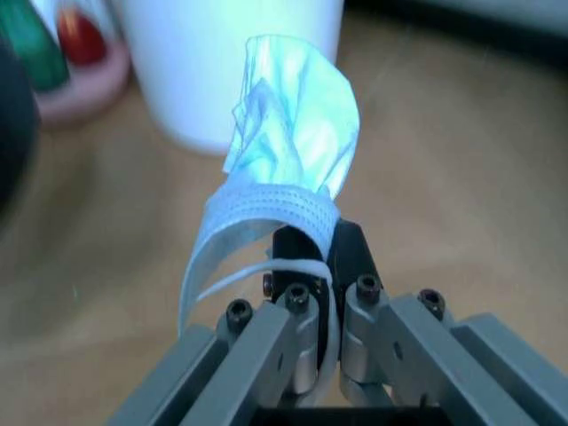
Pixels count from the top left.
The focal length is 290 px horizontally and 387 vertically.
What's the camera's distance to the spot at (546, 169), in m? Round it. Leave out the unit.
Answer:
0.42
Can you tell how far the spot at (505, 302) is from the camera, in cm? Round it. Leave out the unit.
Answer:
31
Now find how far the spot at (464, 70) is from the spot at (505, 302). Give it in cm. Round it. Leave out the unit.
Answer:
40
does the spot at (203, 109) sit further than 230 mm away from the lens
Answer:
yes
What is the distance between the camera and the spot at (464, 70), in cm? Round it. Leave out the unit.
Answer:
56
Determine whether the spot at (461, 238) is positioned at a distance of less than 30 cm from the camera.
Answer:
no
